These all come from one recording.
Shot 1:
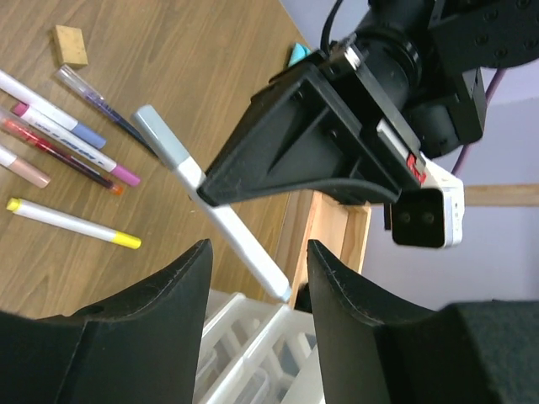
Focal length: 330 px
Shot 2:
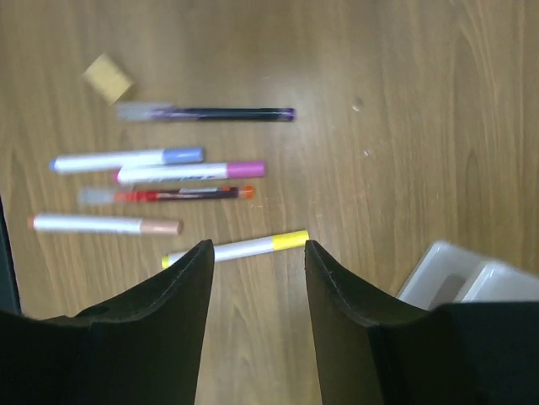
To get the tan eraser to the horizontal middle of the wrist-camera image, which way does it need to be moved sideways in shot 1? right
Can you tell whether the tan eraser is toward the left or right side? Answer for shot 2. left
